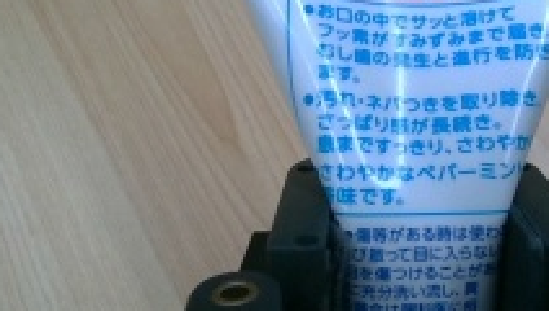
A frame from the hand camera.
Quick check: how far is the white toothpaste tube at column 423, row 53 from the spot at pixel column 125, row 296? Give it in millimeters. About 138 mm.
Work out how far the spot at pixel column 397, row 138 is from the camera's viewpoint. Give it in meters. About 0.076 m.
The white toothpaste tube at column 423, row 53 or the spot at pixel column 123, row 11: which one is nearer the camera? The white toothpaste tube at column 423, row 53.
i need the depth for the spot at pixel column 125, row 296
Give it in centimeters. About 18.2 cm.
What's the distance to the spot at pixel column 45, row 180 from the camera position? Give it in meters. About 0.201 m.
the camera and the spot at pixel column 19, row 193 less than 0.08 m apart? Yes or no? No.
